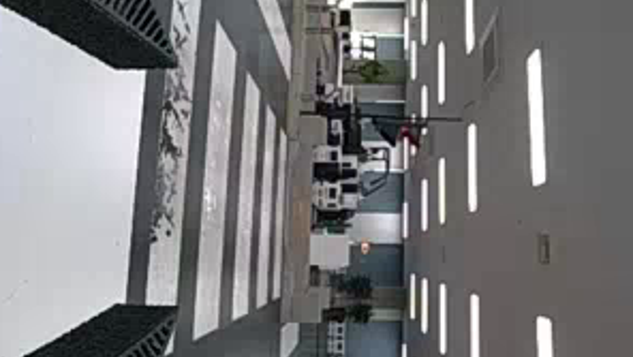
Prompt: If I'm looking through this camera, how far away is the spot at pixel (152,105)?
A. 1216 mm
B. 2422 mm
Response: B. 2422 mm

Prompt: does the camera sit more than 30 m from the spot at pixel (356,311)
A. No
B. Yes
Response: A. No

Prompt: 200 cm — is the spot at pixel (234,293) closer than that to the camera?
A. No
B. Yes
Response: A. No

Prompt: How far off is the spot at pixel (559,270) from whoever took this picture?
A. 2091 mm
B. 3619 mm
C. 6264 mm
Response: B. 3619 mm

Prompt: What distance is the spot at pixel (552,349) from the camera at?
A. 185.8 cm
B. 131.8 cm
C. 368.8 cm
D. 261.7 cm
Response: C. 368.8 cm

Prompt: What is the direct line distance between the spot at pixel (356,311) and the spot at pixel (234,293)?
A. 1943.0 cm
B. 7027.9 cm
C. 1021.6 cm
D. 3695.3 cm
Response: C. 1021.6 cm

